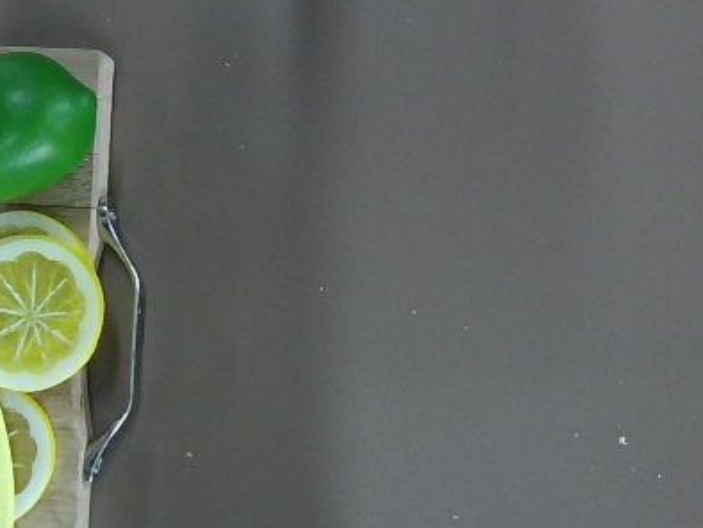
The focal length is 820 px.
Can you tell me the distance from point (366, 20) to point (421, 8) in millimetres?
23

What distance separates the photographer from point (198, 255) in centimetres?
34.3

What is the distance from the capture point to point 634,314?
339 millimetres

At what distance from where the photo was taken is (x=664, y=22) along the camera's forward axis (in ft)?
1.093

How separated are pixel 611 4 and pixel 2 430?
297 mm

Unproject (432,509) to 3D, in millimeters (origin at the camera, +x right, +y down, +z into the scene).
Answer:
(33, 100, 344)

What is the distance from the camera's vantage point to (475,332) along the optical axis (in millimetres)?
341

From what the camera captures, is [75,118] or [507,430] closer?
[75,118]

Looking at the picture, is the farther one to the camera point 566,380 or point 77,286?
point 566,380

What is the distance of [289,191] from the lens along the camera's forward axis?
34.0cm

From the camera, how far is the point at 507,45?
0.335m

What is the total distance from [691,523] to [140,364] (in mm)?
231

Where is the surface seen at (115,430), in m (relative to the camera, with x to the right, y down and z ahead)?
(-0.097, 0.068, 0.338)

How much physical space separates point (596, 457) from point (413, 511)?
77 mm

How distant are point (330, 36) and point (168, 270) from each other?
0.390ft

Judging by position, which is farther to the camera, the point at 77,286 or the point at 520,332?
the point at 520,332

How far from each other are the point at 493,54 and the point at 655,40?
2.56 inches

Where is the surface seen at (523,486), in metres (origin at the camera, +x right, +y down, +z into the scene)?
(0.069, 0.089, 0.343)

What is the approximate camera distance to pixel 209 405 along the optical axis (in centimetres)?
34.5

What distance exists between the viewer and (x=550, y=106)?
0.336 meters

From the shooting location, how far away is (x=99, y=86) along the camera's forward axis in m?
0.326
